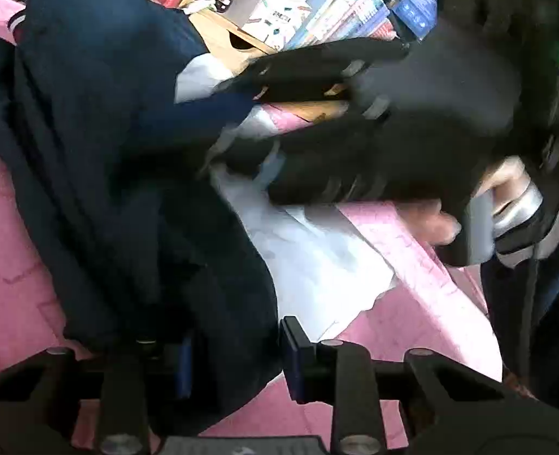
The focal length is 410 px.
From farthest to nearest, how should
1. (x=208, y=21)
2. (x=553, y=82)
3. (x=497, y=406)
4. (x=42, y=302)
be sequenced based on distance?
(x=208, y=21)
(x=42, y=302)
(x=553, y=82)
(x=497, y=406)

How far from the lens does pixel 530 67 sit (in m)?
0.115

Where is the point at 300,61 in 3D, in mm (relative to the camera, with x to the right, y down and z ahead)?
(9, -63, 147)

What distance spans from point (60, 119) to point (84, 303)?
8.2 cm

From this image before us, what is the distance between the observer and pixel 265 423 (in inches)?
6.31

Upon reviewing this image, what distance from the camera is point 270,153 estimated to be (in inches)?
4.61

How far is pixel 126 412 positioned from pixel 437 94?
124 millimetres

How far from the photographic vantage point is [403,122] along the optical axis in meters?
0.115

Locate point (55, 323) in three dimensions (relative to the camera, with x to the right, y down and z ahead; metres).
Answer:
(-0.079, 0.034, 0.126)

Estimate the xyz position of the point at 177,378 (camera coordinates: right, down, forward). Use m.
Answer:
(-0.024, 0.037, 0.091)

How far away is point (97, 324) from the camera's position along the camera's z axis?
0.129 meters

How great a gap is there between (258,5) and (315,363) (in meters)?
0.546

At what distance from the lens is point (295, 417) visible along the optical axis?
17.5 cm

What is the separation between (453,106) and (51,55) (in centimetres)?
18.0

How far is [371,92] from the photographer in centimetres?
12.6

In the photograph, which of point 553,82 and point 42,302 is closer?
point 553,82

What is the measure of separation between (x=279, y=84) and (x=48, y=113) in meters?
0.109

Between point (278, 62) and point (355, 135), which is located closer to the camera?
point (355, 135)

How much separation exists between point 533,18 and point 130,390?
161 millimetres

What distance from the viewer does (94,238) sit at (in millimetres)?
141

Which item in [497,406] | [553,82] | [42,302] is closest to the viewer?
[497,406]

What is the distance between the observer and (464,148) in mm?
112
